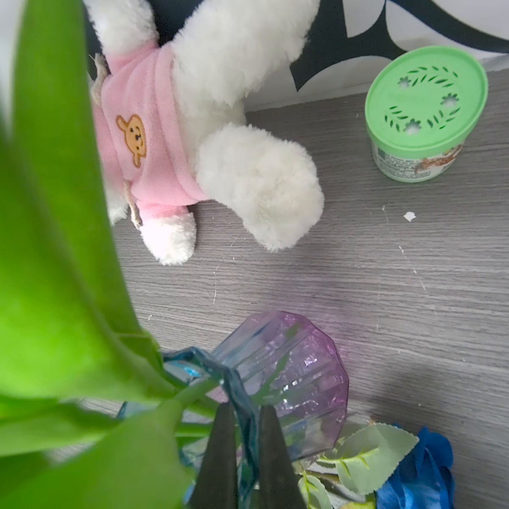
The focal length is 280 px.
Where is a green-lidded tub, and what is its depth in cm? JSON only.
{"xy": [426, 98], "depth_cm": 17.8}
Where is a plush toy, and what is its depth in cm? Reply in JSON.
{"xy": [183, 152], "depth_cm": 22.6}
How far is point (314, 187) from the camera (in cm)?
18.4
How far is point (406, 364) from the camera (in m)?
0.202
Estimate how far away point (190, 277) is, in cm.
29.6
